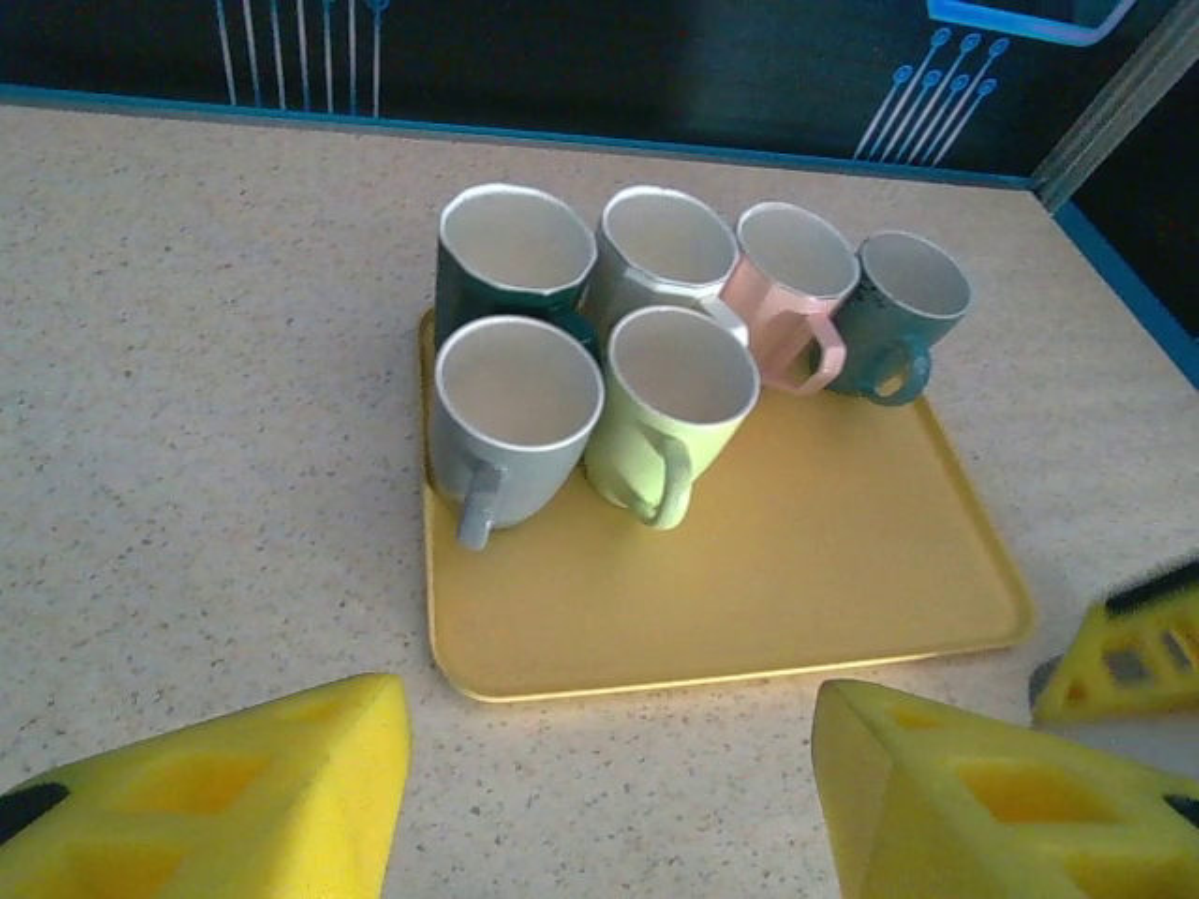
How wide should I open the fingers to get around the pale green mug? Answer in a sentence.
A grasp on the pale green mug requires a jaw opening of about 7.1 centimetres.
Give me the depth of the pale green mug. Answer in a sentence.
Relative to the camera, the pale green mug sits at a depth of 39.5 centimetres.
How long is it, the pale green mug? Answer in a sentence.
The object referred to as the pale green mug is roughly 11.6 centimetres long.
